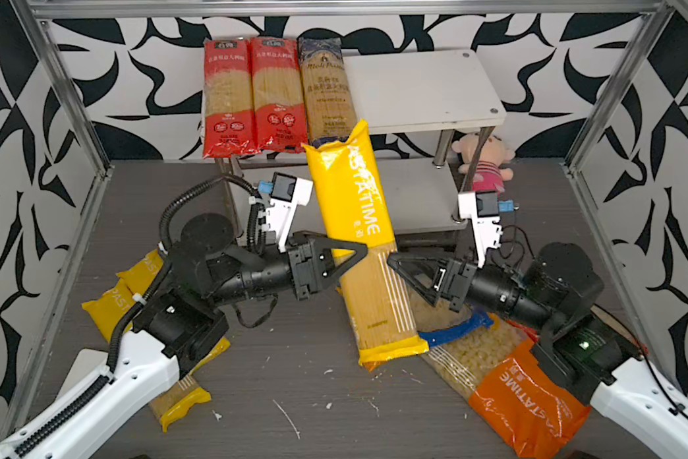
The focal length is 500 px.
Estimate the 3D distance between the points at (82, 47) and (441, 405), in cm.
99.5
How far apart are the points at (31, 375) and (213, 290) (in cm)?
63.5
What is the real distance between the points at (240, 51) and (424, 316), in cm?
59.3
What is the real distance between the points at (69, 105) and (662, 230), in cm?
126.4
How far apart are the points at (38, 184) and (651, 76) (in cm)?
127.0
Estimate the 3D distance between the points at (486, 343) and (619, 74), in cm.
66.7
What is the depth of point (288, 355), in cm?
92.6
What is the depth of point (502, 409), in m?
0.83
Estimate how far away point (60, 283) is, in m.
1.08
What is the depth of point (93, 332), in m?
0.94
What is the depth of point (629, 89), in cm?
108.9
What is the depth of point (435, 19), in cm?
101.0
